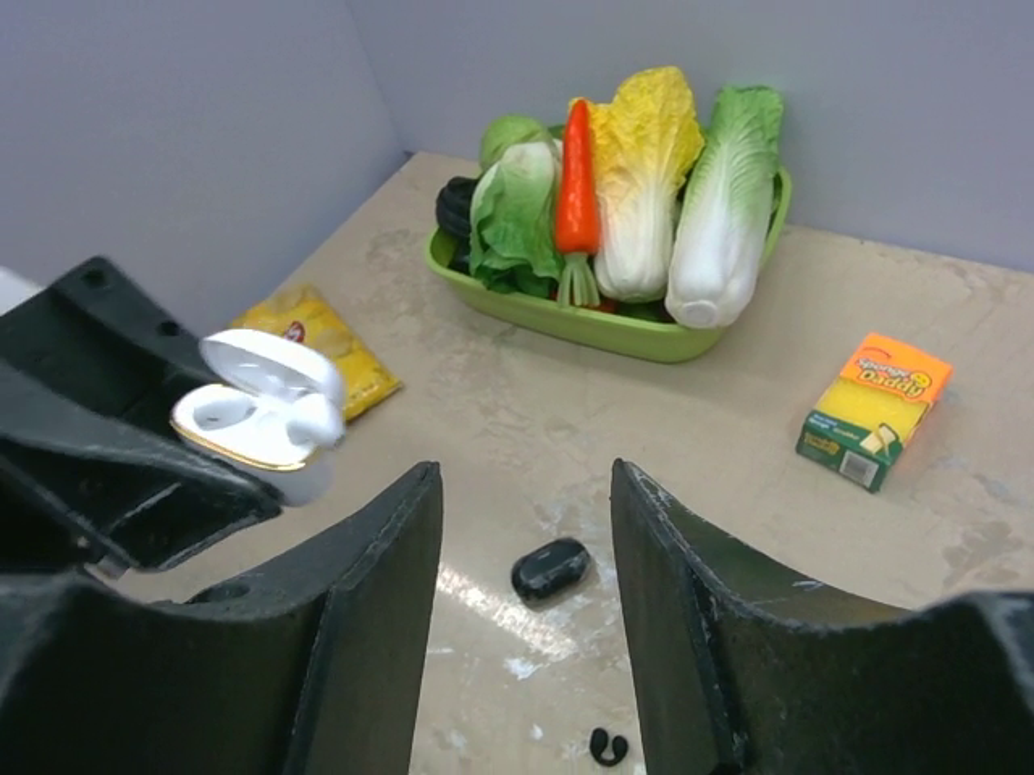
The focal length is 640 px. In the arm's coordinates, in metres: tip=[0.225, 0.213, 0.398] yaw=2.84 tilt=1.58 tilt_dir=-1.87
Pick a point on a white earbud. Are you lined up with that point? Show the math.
White earbud: pixel (314, 418)
Spot straight below the gripper: (646, 771)
Error right in the picture ≈ -0.067 m
Error up in the picture ≈ 0.036 m
Picture right, in the arm's axes = (cos(yaw), sin(yaw)) = (cos(2.84), sin(2.84)) = (-0.955, 0.297)
Picture up, in the arm's axes = (-sin(yaw), cos(yaw)) = (-0.297, -0.955)
Move = error right × picture right + error up × picture up = -0.067 × (-0.955, 0.297) + 0.036 × (-0.297, -0.955) = (0.053, -0.054) m
New position = tip + move = (0.225, 0.213) + (0.053, -0.054) = (0.278, 0.159) m
Length of the move = √(0.053² + (-0.054)²) = 0.076 m
Lined up (within 0.02 m)? 0.076 ≥ 0.02, so no
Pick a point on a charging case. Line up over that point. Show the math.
Charging case: pixel (235, 420)
Spot straight below the gripper: (646, 771)
Error right in the picture ≈ -0.097 m
Error up in the picture ≈ 0.041 m
Picture right, in the arm's axes = (cos(yaw), sin(yaw)) = (cos(2.84), sin(2.84)) = (-0.955, 0.297)
Picture up, in the arm's axes = (-sin(yaw), cos(yaw)) = (-0.297, -0.955)
Move = error right × picture right + error up × picture up = -0.097 × (-0.955, 0.297) + 0.041 × (-0.297, -0.955) = (0.080, -0.068) m
New position = tip + move = (0.225, 0.213) + (0.080, -0.068) = (0.305, 0.145) m
Length of the move = √(0.080² + (-0.068)²) = 0.105 m
Lined up before moving (within 0.02 m)? 0.105 ≥ 0.02, so no
